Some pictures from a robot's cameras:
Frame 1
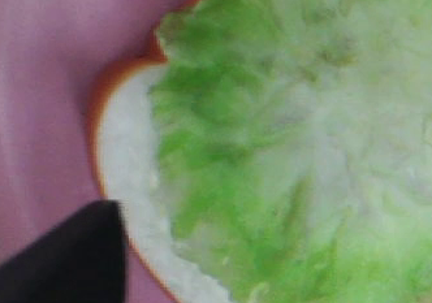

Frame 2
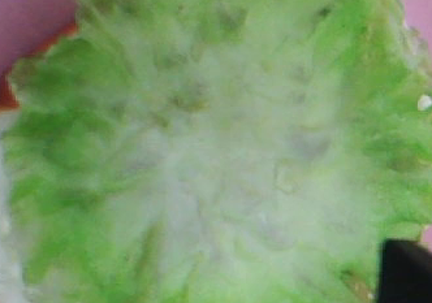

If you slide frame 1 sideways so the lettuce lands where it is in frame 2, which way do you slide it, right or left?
Left
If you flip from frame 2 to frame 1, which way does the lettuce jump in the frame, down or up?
Up
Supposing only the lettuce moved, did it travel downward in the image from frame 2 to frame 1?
No
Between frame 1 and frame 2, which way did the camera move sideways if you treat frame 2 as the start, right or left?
Left
